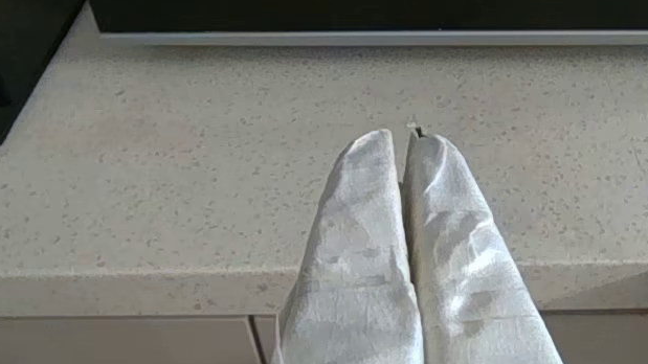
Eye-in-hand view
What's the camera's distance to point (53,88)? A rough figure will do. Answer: 49cm
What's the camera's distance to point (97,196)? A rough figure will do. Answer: 41cm
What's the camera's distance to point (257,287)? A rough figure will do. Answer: 37cm
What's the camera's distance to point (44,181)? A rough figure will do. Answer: 42cm
